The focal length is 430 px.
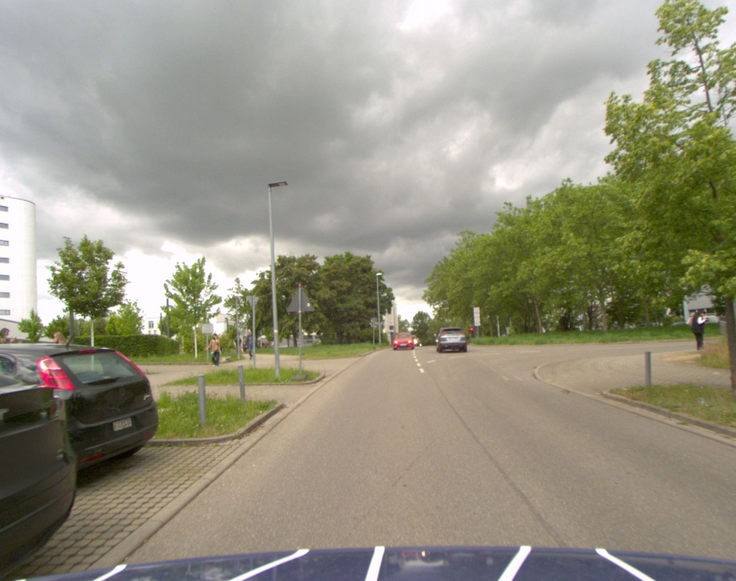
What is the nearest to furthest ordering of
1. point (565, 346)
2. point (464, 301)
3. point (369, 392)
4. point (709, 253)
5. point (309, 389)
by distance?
point (709, 253) < point (369, 392) < point (309, 389) < point (565, 346) < point (464, 301)

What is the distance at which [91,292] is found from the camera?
16.1 meters

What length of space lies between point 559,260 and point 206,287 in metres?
26.5

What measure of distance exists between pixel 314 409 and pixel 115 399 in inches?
195

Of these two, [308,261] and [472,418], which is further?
[308,261]

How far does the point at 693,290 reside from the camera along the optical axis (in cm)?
564

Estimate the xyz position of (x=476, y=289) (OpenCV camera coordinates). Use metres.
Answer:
(13.45, -0.01, 53.00)

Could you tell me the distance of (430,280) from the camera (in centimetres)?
6530

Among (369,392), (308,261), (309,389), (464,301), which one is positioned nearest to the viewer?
(369,392)

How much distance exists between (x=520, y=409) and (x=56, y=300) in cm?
1675

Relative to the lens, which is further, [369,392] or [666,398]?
[369,392]

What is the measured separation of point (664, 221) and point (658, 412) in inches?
131

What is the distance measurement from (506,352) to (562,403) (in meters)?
20.0

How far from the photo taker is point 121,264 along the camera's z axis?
692 inches

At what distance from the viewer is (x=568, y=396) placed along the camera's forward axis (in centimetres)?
1013

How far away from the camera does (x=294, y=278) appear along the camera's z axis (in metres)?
42.3

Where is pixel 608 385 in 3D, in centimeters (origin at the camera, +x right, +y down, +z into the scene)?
(633, 249, 1091)

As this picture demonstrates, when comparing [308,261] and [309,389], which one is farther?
[308,261]

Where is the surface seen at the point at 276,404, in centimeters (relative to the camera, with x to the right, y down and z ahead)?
(-212, 265, 988)

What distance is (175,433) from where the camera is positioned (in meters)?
6.29

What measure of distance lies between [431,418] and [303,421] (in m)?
2.49

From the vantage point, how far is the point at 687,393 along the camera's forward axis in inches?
348

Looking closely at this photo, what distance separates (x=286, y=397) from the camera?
35.2 ft
